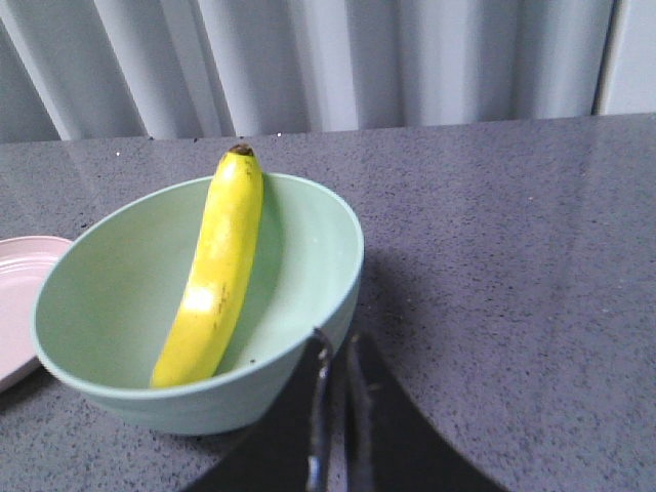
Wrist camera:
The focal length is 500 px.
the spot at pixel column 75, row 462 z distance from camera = 31.1 centimeters.
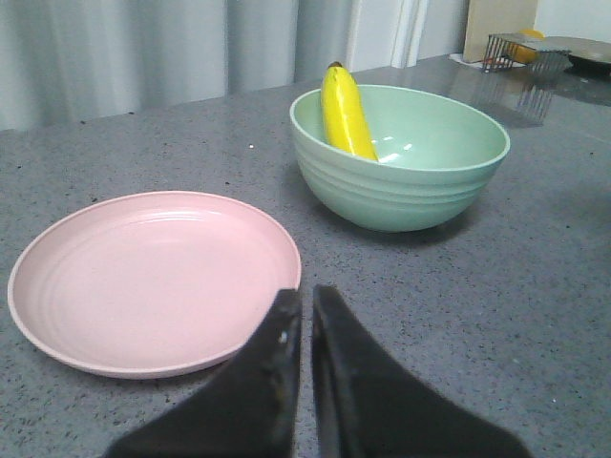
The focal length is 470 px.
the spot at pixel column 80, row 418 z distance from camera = 26.3 centimeters.
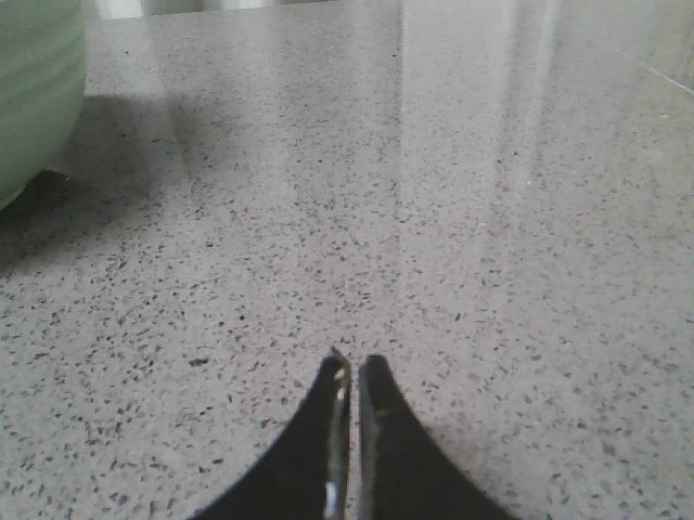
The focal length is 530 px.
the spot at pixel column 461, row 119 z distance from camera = 32.3 centimeters.
